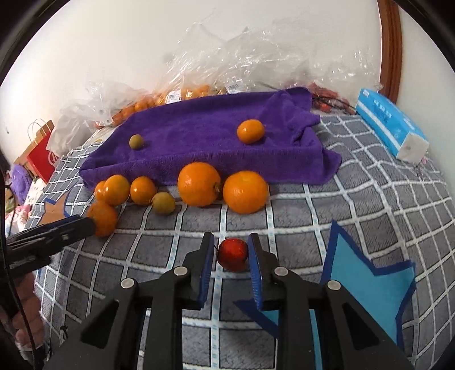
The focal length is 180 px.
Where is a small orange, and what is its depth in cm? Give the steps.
Location: (245, 190)
Edges: (223, 192), (268, 192)
Span in the image = 268 − 223 = 45 px
True span ≈ 4.0 cm
Depth = focal length × true span / span in the image = 180 × 4.0 / 45 = 16.0 cm
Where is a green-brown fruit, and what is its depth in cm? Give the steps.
Location: (163, 202)
Edges: (163, 191), (163, 214)
Span in the image = 214 − 191 = 23 px
True span ≈ 2.2 cm
Depth = focal length × true span / span in the image = 180 × 2.2 / 23 = 17.2 cm
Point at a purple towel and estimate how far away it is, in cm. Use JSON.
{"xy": [181, 134], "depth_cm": 27.6}
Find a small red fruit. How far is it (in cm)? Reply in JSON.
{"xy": [233, 249], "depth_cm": 10.9}
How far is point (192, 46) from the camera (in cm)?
31.2
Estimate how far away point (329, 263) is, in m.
0.115
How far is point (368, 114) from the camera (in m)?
0.225
